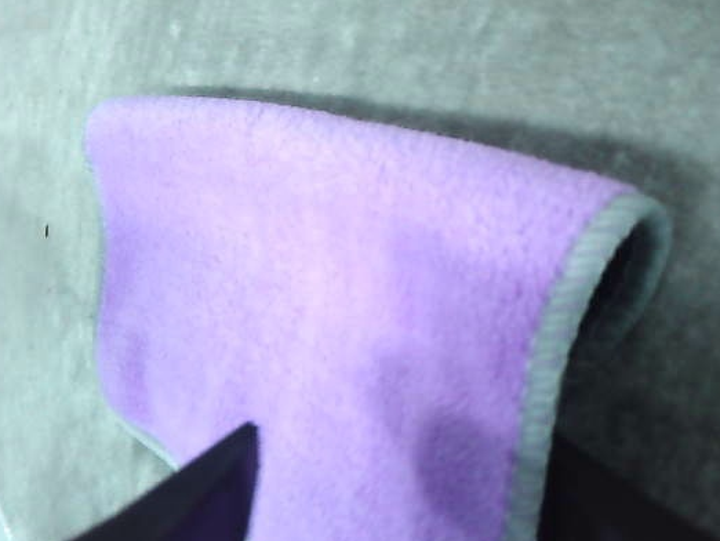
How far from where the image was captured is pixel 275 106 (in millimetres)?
178

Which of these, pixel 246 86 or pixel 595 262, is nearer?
pixel 595 262

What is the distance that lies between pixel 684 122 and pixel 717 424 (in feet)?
0.17

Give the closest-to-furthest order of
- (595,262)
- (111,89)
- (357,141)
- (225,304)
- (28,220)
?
1. (595,262)
2. (357,141)
3. (225,304)
4. (111,89)
5. (28,220)

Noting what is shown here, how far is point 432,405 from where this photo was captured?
12.1cm

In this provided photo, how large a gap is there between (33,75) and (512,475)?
1.522ft

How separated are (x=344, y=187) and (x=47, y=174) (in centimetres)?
32.2

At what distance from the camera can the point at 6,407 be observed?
42.9 centimetres

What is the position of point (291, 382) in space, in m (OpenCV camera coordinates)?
(-0.018, 0.030, 0.166)

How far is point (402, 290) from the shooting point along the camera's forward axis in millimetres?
133

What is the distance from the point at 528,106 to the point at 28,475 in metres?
0.37

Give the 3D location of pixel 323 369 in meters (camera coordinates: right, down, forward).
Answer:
(-0.009, 0.025, 0.157)

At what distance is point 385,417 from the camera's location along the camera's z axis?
0.14 metres

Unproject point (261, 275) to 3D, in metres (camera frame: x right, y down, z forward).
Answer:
(-0.028, 0.001, 0.180)

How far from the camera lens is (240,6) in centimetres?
23.2

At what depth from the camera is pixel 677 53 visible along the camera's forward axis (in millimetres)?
108

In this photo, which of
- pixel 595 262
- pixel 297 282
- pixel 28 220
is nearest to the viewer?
pixel 595 262

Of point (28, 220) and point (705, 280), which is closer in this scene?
point (705, 280)

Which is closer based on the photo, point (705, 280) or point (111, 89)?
point (705, 280)

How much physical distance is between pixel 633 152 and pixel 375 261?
58mm

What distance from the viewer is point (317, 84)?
0.19 metres

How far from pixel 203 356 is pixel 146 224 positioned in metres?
0.06

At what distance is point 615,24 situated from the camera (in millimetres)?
118
